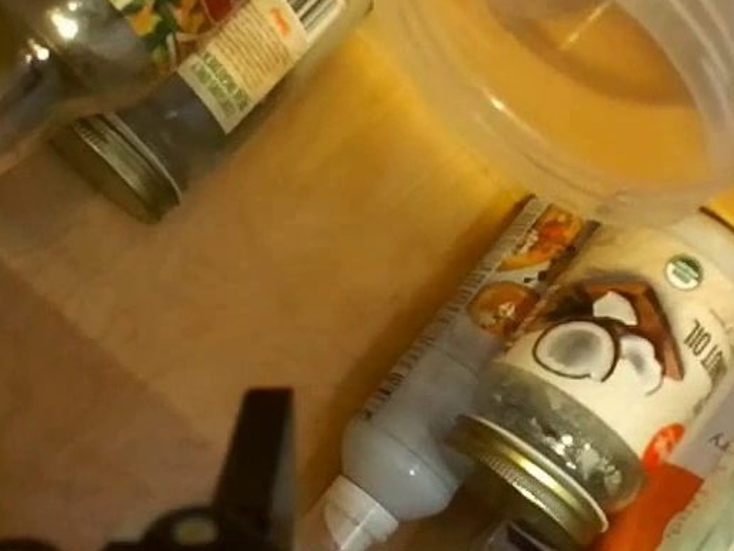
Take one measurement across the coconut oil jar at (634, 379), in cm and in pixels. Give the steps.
Actual span ≈ 7.1 cm
Endpoints: (539, 305), (690, 422)
Span in the image = √((690 - 539)² + (422 - 305)²) = 191 px
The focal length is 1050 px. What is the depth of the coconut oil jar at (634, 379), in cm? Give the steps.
Distance from the camera = focal length × actual span / span in the image = 1050 × 7.1 / 191 = 39.0 cm
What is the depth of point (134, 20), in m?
0.32
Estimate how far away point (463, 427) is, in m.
0.40
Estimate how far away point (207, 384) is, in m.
0.47
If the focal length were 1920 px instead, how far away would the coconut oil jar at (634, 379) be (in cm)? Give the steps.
Distance from the camera = focal length × actual span / span in the image = 1920 × 7.1 / 191 = 71.4 cm
